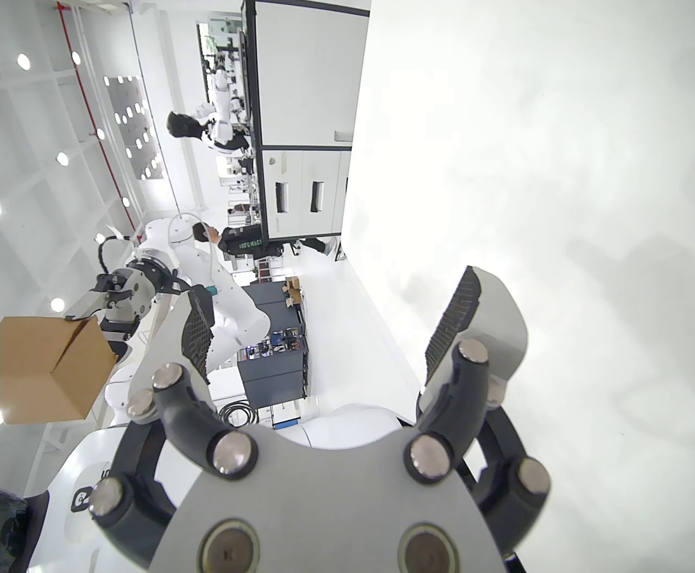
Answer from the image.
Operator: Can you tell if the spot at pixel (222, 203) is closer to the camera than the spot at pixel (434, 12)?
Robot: Nope
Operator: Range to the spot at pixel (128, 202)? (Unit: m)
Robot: 5.40
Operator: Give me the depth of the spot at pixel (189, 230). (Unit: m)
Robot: 0.48
